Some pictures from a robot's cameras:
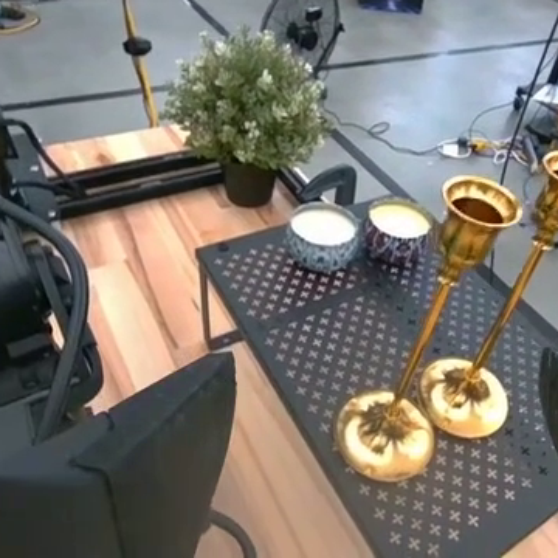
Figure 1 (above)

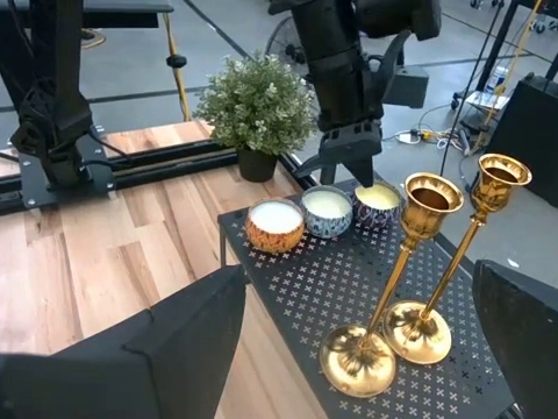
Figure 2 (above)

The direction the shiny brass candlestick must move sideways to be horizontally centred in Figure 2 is left.
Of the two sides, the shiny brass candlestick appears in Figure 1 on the right.
